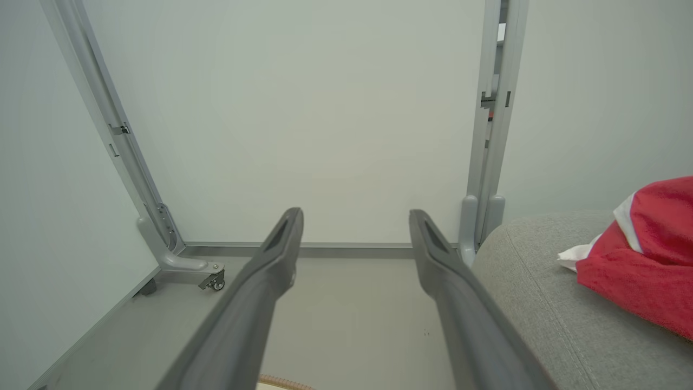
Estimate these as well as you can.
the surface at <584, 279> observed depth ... 25.1 cm
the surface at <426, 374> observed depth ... 51.3 cm
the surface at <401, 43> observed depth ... 55.1 cm
